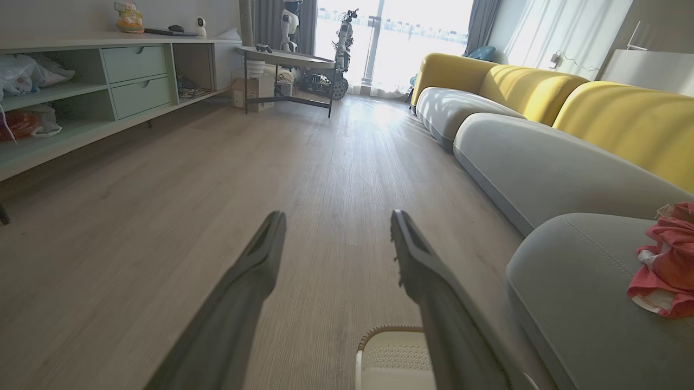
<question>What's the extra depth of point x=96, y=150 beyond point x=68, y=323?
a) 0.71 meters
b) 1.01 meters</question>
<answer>a) 0.71 meters</answer>
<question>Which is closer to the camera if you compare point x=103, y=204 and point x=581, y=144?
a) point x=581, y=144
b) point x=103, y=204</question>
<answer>b) point x=103, y=204</answer>
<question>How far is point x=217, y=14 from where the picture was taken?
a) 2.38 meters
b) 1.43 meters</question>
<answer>a) 2.38 meters</answer>
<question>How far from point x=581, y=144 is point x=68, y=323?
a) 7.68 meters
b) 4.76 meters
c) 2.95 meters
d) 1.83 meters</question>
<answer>d) 1.83 meters</answer>
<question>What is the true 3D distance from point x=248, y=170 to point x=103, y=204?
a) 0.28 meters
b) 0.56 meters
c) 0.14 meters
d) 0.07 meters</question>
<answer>b) 0.56 meters</answer>
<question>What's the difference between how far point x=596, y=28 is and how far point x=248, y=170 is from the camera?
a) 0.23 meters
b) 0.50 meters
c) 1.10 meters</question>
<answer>b) 0.50 meters</answer>
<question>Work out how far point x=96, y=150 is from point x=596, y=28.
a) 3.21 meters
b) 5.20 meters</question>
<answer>a) 3.21 meters</answer>
